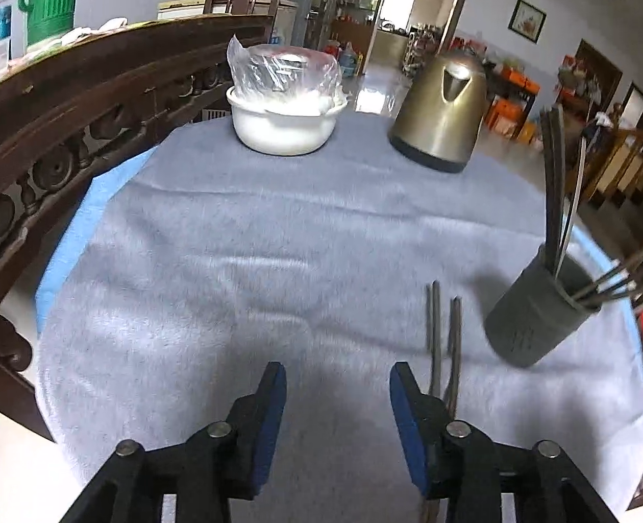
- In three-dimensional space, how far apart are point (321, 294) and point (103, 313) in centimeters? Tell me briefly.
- Point (321, 294) and point (103, 313) sit about 19.8 centimeters from each other.
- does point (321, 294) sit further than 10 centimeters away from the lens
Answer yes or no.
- Yes
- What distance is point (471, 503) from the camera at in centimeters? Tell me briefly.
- Along the camera's viewing axis, point (471, 503) is 4.4 centimeters out.
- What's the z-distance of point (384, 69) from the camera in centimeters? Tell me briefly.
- The z-distance from the camera to point (384, 69) is 421.3 centimeters.
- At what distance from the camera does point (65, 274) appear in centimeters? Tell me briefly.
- The picture puts point (65, 274) at a depth of 23.8 centimeters.
